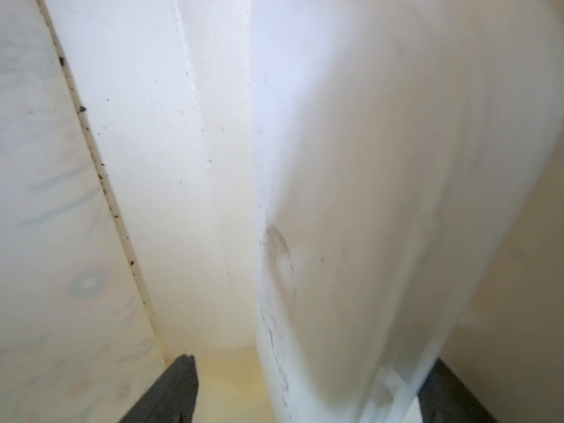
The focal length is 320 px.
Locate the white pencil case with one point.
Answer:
[396, 156]

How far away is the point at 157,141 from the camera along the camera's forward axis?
0.157 meters

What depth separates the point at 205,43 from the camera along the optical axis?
125 mm

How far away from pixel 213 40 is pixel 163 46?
0.073 ft

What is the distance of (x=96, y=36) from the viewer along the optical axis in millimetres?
134

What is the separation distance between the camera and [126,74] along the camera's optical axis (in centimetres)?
14.1

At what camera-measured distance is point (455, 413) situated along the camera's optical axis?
7.3 cm

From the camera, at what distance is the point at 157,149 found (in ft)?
0.525

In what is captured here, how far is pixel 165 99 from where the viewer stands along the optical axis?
144mm

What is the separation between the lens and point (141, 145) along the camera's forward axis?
0.160 metres

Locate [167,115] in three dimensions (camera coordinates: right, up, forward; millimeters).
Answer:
(-52, 41, 149)

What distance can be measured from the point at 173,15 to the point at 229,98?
0.113ft

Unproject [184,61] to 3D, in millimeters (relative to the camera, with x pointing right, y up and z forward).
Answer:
(-40, 58, 132)
